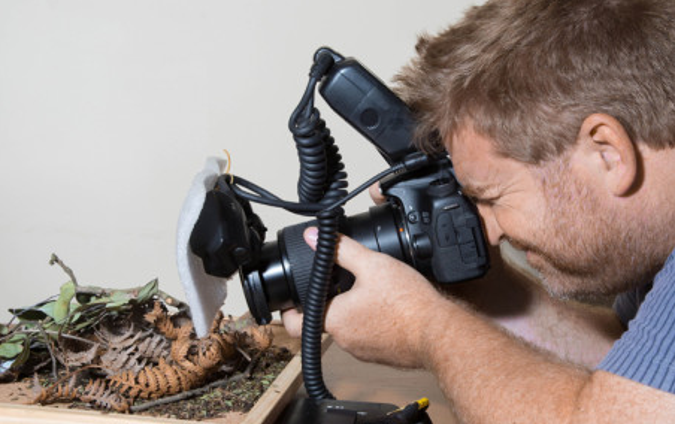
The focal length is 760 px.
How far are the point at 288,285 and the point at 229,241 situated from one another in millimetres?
118

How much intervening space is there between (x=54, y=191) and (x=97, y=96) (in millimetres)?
289

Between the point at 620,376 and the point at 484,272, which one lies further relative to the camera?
the point at 484,272

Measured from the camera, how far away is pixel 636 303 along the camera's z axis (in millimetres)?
1107

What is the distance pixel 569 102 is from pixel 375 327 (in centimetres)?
33

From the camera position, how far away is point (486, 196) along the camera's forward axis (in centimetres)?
86

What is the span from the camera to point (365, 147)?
6.33ft

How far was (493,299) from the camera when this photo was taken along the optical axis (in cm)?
112

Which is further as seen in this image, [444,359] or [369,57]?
[369,57]

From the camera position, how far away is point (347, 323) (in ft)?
2.97

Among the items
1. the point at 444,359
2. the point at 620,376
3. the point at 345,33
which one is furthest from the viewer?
the point at 345,33

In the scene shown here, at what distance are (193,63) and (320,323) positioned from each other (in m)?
1.17

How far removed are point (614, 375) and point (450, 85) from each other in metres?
0.39

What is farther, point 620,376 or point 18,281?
point 18,281

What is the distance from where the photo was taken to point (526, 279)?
115 cm

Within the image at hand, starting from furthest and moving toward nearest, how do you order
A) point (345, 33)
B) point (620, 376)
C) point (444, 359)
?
point (345, 33) → point (444, 359) → point (620, 376)

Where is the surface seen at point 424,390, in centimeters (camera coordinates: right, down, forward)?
(12, 24, 102)

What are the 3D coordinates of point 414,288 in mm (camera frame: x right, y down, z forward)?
(86, 86, 852)

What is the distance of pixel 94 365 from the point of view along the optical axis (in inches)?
36.0

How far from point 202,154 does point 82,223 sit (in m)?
0.39

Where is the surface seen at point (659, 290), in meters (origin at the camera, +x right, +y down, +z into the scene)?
(0.26, 0.06, 0.62)

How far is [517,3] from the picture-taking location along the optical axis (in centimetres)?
82

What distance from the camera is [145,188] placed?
2018 millimetres
